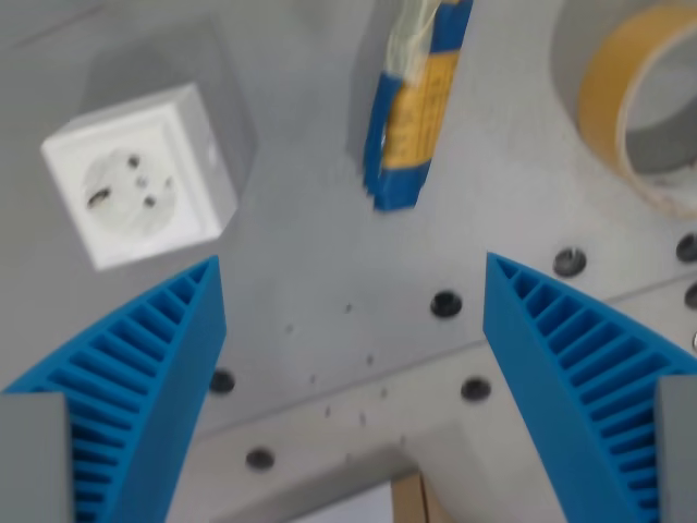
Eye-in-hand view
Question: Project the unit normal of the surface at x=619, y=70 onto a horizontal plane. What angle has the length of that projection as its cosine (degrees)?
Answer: 1

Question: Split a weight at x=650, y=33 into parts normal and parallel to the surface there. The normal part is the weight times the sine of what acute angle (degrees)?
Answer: 0

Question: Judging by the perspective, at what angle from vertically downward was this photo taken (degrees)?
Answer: 24

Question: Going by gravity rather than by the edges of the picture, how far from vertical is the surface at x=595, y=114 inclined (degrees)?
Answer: 2

